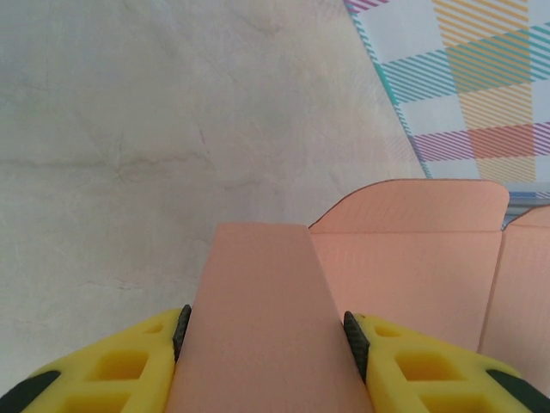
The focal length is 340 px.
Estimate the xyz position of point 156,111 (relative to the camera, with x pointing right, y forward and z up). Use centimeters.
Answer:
(-7.3, 21.8, 6.2)

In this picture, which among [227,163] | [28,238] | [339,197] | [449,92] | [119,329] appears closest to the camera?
[28,238]

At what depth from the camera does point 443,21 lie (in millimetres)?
407

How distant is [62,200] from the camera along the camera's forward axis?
178 millimetres

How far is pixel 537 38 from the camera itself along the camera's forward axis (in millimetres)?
390

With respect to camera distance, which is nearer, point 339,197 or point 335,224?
point 335,224

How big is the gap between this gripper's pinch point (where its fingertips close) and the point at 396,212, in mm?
82

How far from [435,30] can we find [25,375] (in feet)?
1.692

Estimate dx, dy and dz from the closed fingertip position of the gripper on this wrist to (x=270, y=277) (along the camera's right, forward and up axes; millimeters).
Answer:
(-1, 5, 15)

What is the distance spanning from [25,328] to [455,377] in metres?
0.193

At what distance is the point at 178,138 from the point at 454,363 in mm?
208

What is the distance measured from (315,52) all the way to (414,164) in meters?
0.335

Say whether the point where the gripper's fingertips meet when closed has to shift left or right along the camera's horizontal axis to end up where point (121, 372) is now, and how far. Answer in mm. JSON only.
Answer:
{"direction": "left", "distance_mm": 29}

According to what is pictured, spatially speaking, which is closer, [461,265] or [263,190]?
[461,265]

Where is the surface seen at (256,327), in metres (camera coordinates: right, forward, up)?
(-0.003, 0.078, -0.028)

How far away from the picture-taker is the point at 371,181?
47.0 centimetres

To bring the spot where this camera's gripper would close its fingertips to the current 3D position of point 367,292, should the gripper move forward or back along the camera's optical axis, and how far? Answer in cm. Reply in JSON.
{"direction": "forward", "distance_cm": 6.8}

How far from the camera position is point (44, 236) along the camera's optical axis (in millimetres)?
173

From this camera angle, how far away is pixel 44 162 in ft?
0.562

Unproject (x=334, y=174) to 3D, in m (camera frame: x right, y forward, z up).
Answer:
(0.075, 0.391, 0.039)

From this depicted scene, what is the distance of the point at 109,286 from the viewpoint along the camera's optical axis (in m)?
0.200

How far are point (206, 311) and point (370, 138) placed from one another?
1.394 ft

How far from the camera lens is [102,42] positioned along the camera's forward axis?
0.190 m

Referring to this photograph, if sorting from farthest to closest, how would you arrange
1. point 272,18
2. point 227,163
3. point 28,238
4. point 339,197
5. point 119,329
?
point 339,197
point 272,18
point 227,163
point 119,329
point 28,238

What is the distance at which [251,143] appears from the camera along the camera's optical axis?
0.285m

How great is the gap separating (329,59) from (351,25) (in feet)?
0.240

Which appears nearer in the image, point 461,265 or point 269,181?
point 461,265
